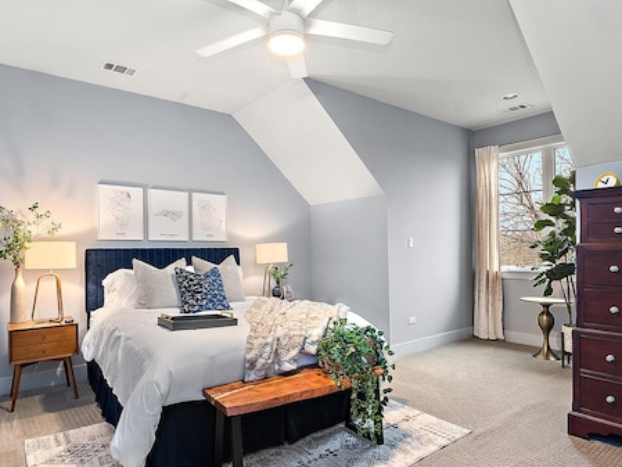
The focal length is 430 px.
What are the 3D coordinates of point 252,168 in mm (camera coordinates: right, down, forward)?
(-704, -775, 5209)

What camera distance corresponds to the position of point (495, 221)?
5.55m

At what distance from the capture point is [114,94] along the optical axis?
4.25 metres

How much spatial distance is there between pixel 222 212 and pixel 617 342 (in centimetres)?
371

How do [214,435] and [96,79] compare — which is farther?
[96,79]

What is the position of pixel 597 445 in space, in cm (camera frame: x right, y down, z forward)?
(177, 132, 273)

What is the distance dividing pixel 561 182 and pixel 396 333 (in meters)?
2.32

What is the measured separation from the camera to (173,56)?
359 cm

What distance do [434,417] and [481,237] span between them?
10.3ft

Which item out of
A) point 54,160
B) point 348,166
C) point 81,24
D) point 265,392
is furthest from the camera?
point 348,166

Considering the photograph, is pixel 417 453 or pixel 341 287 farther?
pixel 341 287

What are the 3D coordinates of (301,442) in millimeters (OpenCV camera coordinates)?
(-64, 1323, 2704)

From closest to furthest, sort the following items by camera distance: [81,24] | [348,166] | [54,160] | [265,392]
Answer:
[265,392] → [81,24] → [54,160] → [348,166]

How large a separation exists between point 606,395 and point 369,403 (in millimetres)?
1523

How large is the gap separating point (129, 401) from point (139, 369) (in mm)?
177

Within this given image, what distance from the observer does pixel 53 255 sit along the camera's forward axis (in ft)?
11.4

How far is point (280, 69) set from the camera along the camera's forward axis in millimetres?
3942

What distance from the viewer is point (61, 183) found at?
392 cm

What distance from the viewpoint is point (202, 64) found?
3.77 meters

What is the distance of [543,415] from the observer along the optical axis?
10.6ft

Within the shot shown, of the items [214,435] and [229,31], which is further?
[229,31]

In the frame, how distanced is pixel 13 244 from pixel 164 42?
6.75 feet

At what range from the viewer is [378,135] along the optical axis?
481 cm
